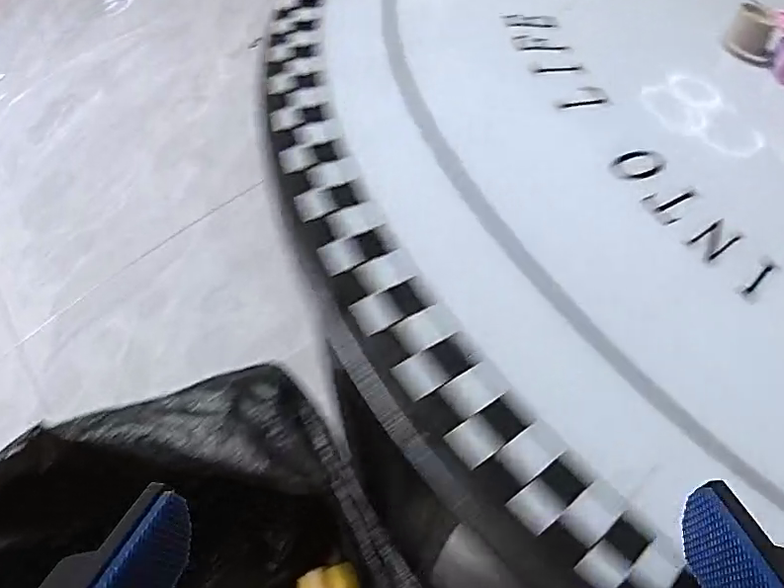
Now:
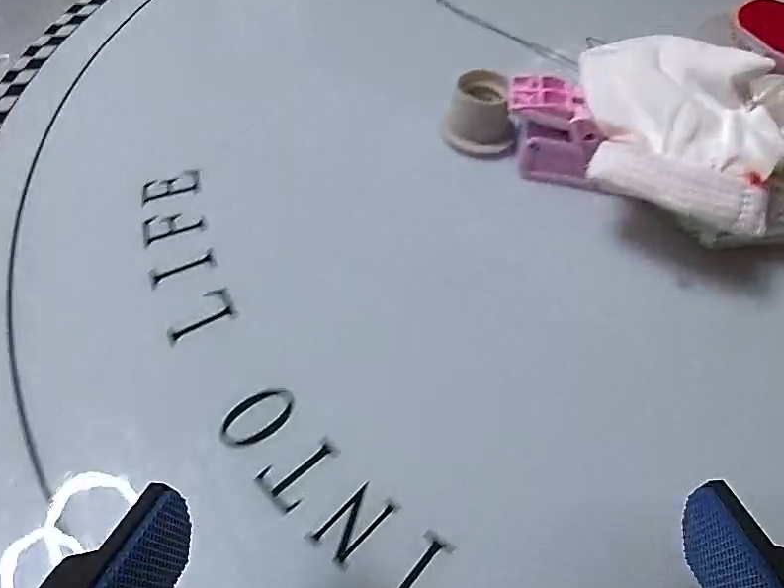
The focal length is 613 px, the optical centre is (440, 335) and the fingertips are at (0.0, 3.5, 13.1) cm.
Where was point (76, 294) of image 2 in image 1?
[465, 65]
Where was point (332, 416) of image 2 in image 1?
[693, 176]
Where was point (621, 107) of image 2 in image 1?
out of view
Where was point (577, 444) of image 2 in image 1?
out of view
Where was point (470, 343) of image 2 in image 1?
[768, 161]
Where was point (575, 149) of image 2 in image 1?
out of view
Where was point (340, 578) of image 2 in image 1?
[706, 272]
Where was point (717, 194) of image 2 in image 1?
out of view
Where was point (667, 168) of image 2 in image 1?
out of view
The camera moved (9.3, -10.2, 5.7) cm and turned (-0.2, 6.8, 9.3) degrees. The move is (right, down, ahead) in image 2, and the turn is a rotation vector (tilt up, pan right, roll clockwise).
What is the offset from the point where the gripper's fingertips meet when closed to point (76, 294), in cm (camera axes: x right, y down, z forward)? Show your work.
Same point in image 1: (465, 65)
Lens distortion: too large to triangulate
Estimated depth ≈ 19.2 cm
Right of the camera ≈ -13.1 cm
Down from the camera ≈ -1.5 cm
Offset = (right, down, depth) − fingertips = (-13.1, -1.5, 19.2) − (0.0, 3.5, 13.1) = (-13.1, -5.0, 6.1) cm
Between the fingers? no
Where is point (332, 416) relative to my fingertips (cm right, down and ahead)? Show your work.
Same point in image 1: (693, 176)
Lens distortion: too large to triangulate
Estimated depth ≈ 17.9 cm
Right of the camera = (x − centre x) × depth / focal length = (332 − 440) × 17.9 / 613 = -3.2 cm
Down from the camera = (y − centre y) × depth / focal length = (416 − 335) × 17.9 / 613 = 2.4 cm
Offset = (right, down, depth) − fingertips = (-3.2, 2.4, 17.9) − (0.0, 3.5, 13.1) = (-3.2, -1.1, 4.8) cm
Between the fingers? no
